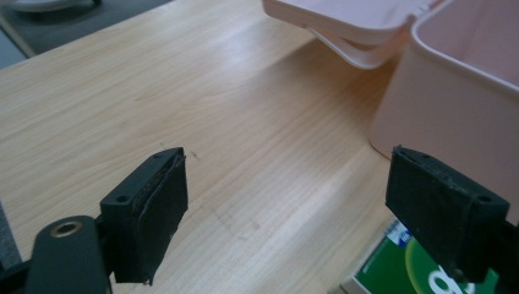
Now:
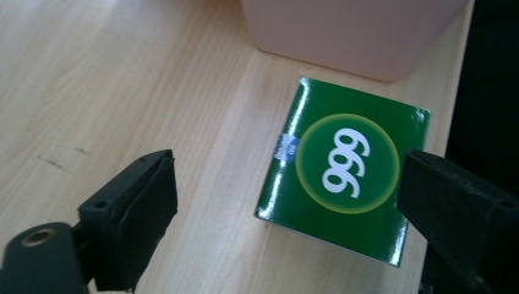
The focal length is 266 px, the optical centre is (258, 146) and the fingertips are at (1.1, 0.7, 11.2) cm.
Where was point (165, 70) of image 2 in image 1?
[287, 127]
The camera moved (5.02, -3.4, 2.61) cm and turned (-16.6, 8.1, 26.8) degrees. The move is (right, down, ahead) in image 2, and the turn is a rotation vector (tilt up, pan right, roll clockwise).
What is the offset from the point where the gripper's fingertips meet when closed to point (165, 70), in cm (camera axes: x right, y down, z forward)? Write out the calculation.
Same point in image 1: (287, 127)
Lens distortion: small
With the camera's turn undone = (287, 127) rotated by (16.6, -8.1, -26.8) degrees = (220, 45)
Shift in x = 220 - 165 = 55 px
Pixels from centre = 220 - 258 = -38 px
Depth = (focal length · move right - pixels from centre · move ahead) / shift = (266 · 5.02 - (-38) · 2.61) / 55 = (1335.32 - (-99.18)) / 55 = 1434.5 / 55 = 26.1 cm
Right of the camera = (x - centre x) · depth / focal length = (165 - 258) · 26.1 / 266 = -9.1 cm
Down from the camera = (y - centre y) · depth / focal length = (70 - 146) · 26.1 / 266 = -7.5 cm
Offset = (right, down, depth) - fingertips = (-9.1, -7.5, 26.1) - (1.1, 0.7, 11.2) = (-10.2, -8.2, 14.9) cm
Between the fingers? no
